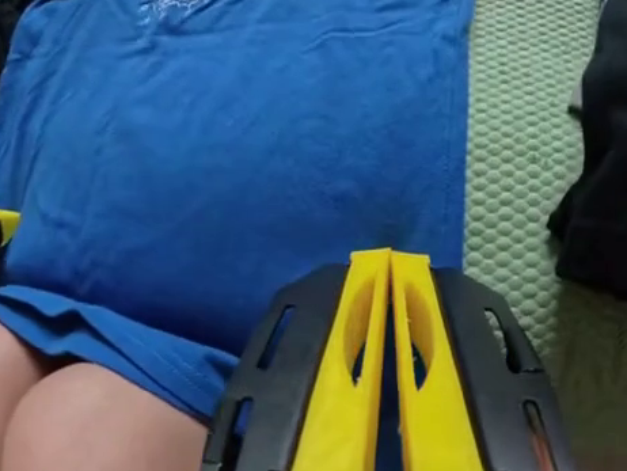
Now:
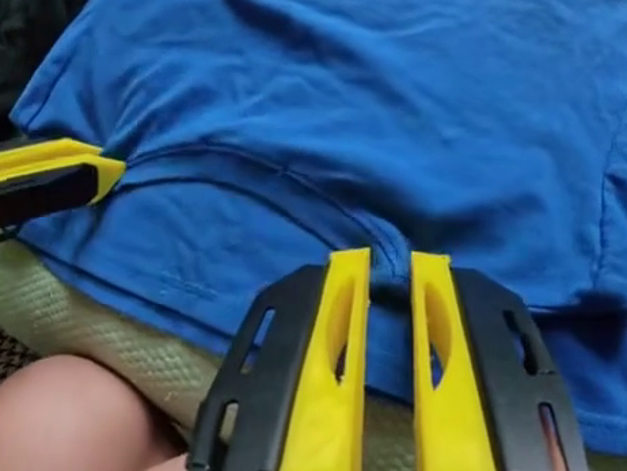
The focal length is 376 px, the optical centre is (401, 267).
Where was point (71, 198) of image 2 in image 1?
moved
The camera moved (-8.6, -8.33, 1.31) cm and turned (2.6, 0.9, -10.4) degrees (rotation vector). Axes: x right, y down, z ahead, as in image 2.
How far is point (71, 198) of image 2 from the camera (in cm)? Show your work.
In image 1: it moved, so can't triangulate
Depth by eye: about 16.4 cm
